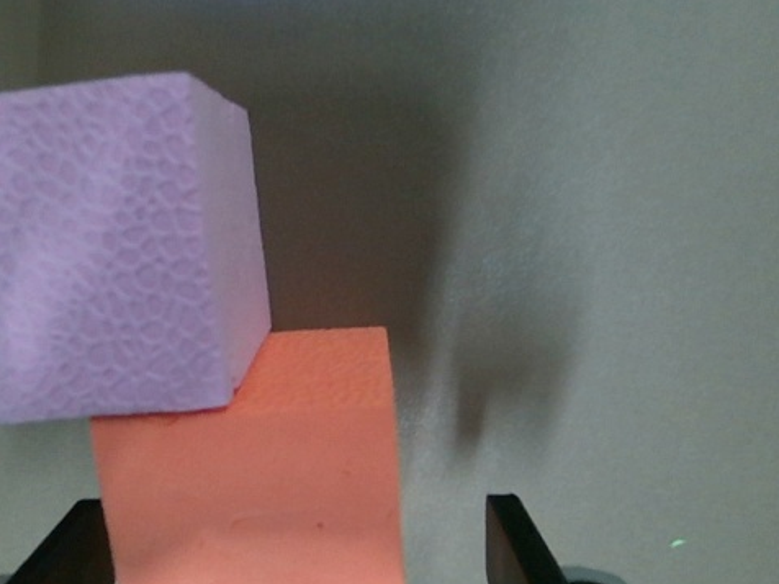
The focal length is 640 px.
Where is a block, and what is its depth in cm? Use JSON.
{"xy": [71, 242], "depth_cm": 10.4}
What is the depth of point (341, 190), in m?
0.16
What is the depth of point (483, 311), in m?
0.17
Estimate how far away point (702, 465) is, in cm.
17.3
